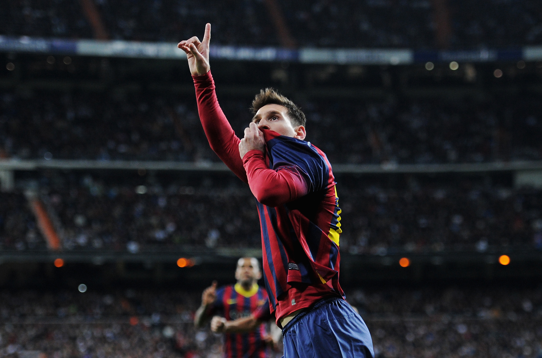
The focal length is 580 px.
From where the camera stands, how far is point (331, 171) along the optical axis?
3.20 meters

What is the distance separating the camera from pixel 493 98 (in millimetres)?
40312

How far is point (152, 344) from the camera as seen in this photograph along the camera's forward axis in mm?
25469

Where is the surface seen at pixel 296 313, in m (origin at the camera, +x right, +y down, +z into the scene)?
(0.13, 0.70, 3.04)

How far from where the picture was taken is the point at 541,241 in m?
31.6

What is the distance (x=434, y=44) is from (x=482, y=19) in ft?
13.6

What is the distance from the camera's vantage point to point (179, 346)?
25641 mm

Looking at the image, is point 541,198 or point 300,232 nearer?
point 300,232

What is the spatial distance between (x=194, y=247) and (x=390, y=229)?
1091cm

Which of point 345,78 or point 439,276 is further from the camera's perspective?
point 345,78

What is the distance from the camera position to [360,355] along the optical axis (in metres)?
2.94

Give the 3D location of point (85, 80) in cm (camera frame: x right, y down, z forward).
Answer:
(-1196, -636, 3753)

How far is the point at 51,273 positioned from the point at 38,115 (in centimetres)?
990

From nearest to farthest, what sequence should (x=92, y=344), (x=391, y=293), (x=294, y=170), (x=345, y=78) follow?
(x=294, y=170) → (x=92, y=344) → (x=391, y=293) → (x=345, y=78)

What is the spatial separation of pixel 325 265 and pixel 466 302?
3054cm

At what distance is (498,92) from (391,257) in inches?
664

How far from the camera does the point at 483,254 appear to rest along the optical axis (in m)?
31.2

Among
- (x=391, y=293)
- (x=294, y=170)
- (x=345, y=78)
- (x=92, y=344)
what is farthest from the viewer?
(x=345, y=78)

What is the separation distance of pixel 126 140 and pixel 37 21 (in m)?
8.56

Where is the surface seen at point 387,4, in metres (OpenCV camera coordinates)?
(8.08, -12.11, 40.44)

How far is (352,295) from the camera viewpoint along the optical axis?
31625 millimetres

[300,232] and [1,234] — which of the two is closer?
[300,232]

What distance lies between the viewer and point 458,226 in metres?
32.8
